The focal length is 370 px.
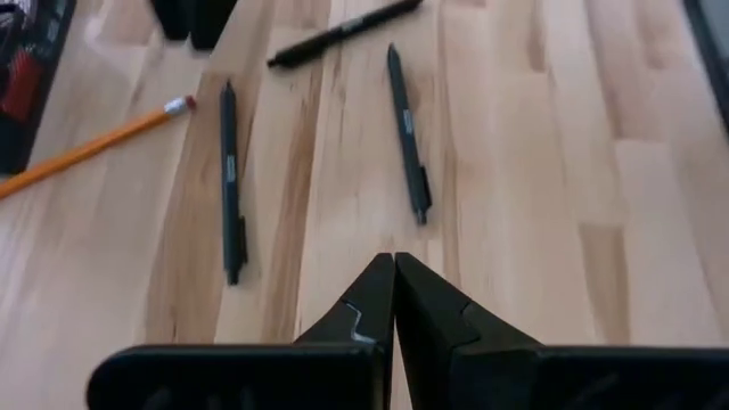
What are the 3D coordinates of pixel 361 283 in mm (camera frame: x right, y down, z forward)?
(-1, 17, 82)

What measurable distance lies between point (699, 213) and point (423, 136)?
203 mm

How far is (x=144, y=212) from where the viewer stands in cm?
22.8

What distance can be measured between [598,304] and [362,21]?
0.858 ft

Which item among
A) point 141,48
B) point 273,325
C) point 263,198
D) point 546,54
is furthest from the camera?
point 546,54

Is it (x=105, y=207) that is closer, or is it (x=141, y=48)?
(x=105, y=207)

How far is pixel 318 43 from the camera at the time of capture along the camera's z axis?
0.914 ft

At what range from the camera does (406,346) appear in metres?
0.088

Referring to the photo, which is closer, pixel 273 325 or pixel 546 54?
pixel 273 325

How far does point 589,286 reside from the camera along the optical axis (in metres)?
0.233

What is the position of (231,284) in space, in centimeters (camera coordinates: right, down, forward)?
(-7.9, 4.4, 21.5)

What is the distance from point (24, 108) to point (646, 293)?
0.416 metres

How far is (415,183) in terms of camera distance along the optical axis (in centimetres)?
24.2

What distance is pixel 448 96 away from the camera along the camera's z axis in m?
0.277

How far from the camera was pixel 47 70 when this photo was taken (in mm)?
253

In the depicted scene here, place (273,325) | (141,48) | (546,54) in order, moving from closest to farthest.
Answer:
(273,325), (141,48), (546,54)

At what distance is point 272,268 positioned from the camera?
0.222 metres

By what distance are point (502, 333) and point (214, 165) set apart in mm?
225

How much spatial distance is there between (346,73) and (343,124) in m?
0.045

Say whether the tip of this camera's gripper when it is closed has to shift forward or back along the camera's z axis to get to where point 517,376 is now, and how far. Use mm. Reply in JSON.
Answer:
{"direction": "back", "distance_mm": 69}

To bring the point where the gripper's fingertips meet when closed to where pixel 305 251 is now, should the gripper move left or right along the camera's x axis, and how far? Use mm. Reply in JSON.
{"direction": "left", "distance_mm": 48}

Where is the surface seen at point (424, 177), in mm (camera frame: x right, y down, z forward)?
(38, -21, 248)

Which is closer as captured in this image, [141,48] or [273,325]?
[273,325]

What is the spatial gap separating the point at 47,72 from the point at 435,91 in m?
0.274

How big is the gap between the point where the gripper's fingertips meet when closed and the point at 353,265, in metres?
0.120

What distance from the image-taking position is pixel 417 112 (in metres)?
0.270

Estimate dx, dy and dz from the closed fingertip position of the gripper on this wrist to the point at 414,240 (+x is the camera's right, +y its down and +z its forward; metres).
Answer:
(0.020, 0.002, 0.126)
